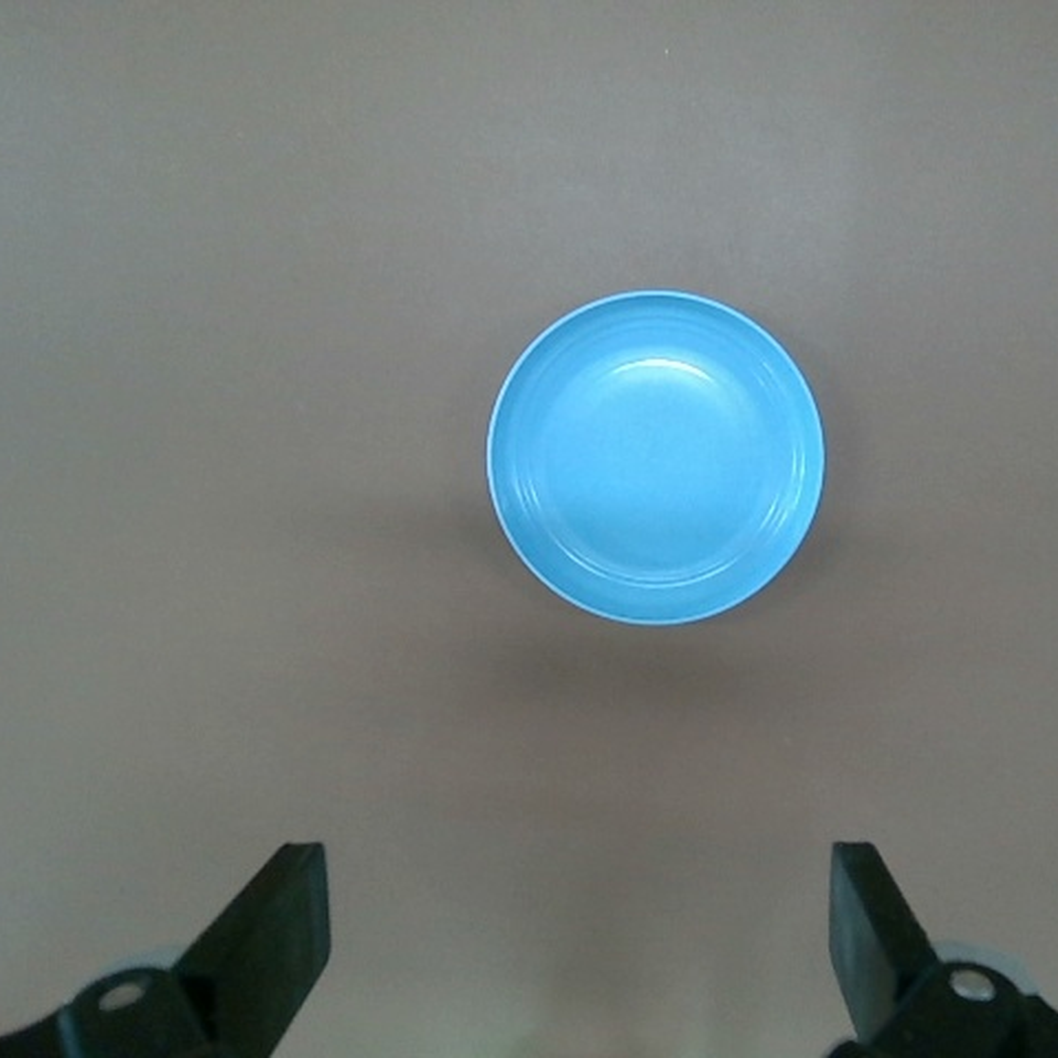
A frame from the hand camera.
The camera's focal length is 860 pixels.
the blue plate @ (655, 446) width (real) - 20cm.
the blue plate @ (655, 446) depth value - 52cm.
